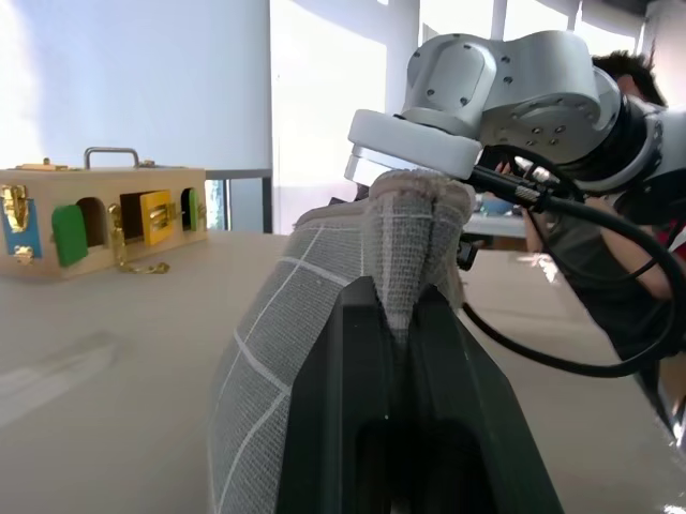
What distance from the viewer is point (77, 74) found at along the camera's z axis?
2.882ft

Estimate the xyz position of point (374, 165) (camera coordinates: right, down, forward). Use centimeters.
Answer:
(1.3, -4.1, 18.4)

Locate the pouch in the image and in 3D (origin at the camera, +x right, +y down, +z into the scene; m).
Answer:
(281, 320), at (-0.018, 0.018, 0.124)

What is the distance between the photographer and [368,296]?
7.9 centimetres

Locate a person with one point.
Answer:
[631, 91]

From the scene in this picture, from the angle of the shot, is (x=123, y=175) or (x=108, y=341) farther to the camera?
(x=123, y=175)

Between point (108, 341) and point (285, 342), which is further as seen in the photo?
point (108, 341)

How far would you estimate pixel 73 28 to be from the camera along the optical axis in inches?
34.21

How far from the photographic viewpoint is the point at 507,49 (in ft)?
0.79

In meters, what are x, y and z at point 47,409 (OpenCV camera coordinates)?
(-0.175, 0.090, 0.247)

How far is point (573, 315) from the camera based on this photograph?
419 millimetres

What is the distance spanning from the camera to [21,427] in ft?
0.76

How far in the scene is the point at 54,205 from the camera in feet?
1.60

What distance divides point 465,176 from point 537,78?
0.10 meters

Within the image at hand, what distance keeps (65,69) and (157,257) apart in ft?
1.78

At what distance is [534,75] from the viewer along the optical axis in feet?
0.76

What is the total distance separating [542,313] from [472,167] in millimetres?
297

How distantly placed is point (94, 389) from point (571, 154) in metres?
0.34
